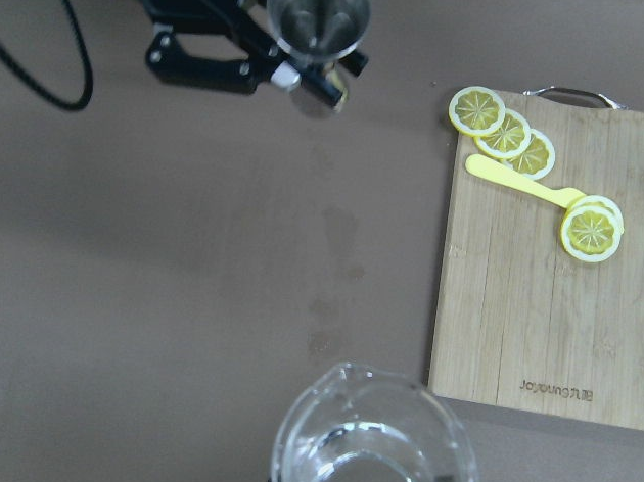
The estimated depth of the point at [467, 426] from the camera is 46.7cm.
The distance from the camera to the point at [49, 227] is 50.3cm.
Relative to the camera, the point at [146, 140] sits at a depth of 52.0cm.
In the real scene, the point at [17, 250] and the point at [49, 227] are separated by 4.0cm, point to point.
